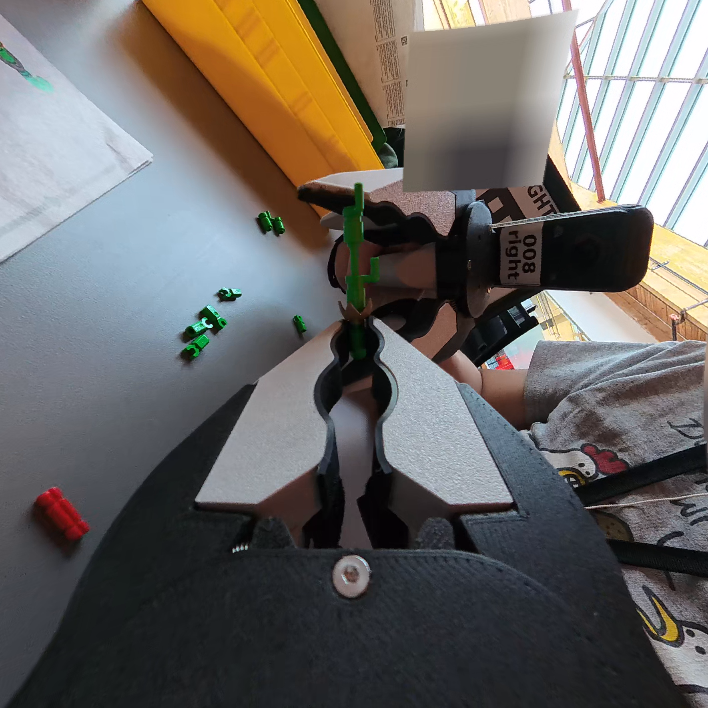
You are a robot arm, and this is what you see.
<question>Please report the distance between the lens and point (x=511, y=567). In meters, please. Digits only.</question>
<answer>0.054</answer>
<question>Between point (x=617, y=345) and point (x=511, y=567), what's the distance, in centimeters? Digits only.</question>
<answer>41.6</answer>
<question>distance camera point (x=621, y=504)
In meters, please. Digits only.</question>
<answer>0.240</answer>
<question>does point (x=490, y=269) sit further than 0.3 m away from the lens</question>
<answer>no</answer>
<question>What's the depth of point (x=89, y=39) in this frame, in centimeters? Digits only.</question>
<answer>19.7</answer>
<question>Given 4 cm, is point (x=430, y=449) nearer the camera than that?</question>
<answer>no</answer>
